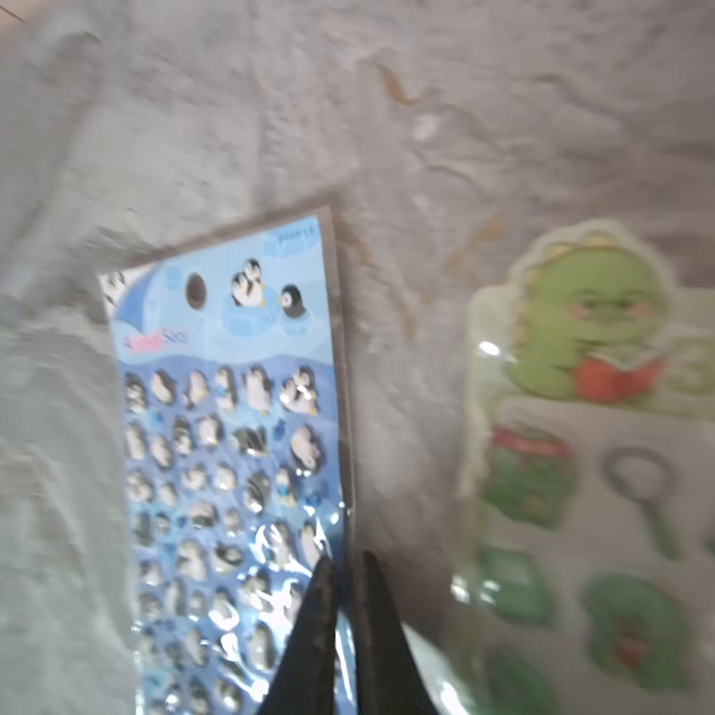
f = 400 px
The three-part move needed to put the fingertips on the blue penguin sheet @ (x=229, y=470) is 3.7 cm to the left, 0.8 cm up and 2.7 cm forward.
For alignment with the blurry green dinosaur sheet @ (x=668, y=496), the direction of travel is right.
